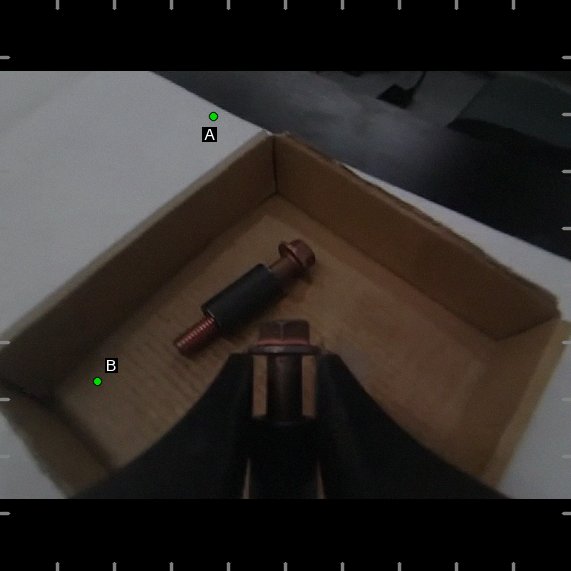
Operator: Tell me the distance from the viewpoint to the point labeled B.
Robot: Roughly 0.19 m from the viewpoint.
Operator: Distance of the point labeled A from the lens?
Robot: Maybe 0.28 m.
